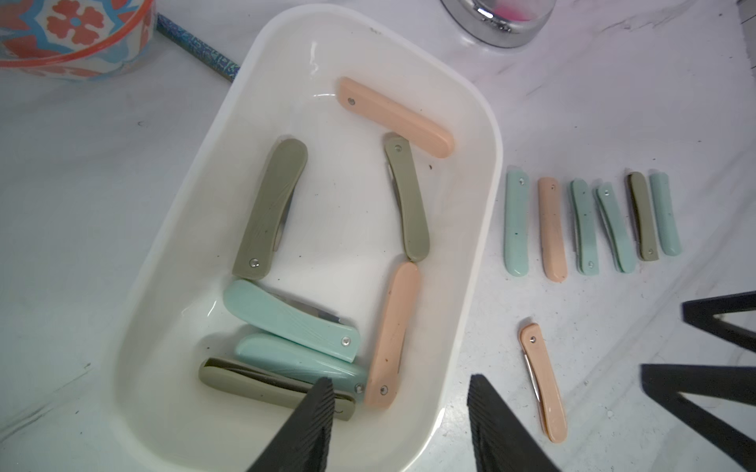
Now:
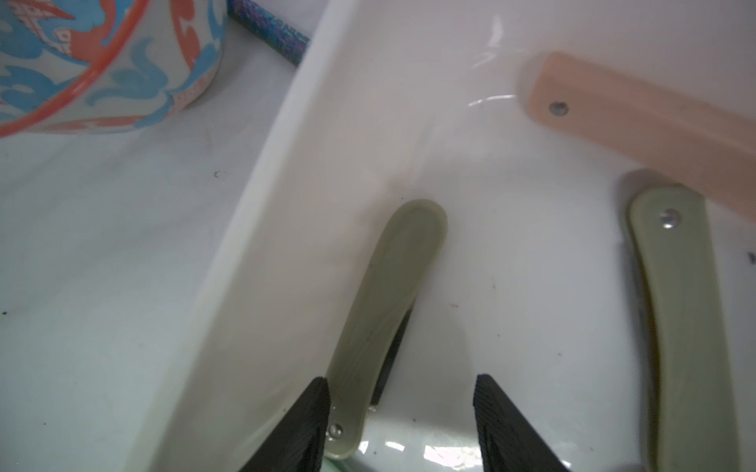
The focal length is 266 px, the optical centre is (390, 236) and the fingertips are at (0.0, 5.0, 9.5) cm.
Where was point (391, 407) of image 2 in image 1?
[285, 252]
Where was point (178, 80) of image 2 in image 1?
[132, 56]
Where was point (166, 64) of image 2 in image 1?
[131, 46]
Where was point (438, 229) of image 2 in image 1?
[303, 152]
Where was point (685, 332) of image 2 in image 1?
[407, 191]
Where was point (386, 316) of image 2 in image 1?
[279, 194]
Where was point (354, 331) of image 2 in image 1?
[260, 206]
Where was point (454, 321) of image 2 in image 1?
[316, 203]
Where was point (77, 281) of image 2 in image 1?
out of view
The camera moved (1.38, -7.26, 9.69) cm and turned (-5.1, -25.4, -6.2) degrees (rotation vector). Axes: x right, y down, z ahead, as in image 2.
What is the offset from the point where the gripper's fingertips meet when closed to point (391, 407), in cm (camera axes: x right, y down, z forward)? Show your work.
In image 1: (285, 252)
Lens distortion: small
With the camera's turn undone = (285, 252) rotated by (5.1, 25.4, 6.2) degrees = (408, 223)
Disparity in y = 223 − 407 = -184 px
Pixels from centre = 223 − 236 = -13 px
Depth = (focal length × move down − pixels from centre × move ahead) ÷ disparity = (266 × (-7.26) − (-13) × 9.69) ÷ (-184) = (-1931.16 − (-125.97)) ÷ (-184) = -1805.19 ÷ (-184) = 9.8 cm
Right of the camera ≈ 0.0 cm
Down from the camera ≈ 5.9 cm
From the fingertips = (right, down, depth) − fingertips = (0.0, 5.9, 9.8) − (0.0, 5.0, 9.5) = (0.0, 0.9, 0.3) cm
Is that point where the fingertips would close? yes
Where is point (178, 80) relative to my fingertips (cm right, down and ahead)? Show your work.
In image 1: (132, 56)
Lens distortion: small
With the camera's turn undone = (132, 56) rotated by (5.1, 25.4, 6.2) degrees = (308, 52)
Disparity in x = 308 − 178 = 130 px
Pixels from centre = 308 − 390 = -82 px
Depth = (focal length × move right − pixels from centre × move ahead) ÷ disparity = (266 × 1.38 − (-82) × 9.69) ÷ 130 = (367.08 − (-794.58)) ÷ 130 = 1161.66 ÷ 130 = 8.9 cm
Right of the camera ≈ -7.2 cm
Down from the camera ≈ -4.9 cm
From the fingertips = (right, down, depth) − fingertips = (-7.2, -4.9, 8.9) − (0.0, 5.0, 9.5) = (-7.2, -9.9, -0.6) cm
Is that point where the fingertips would close? no
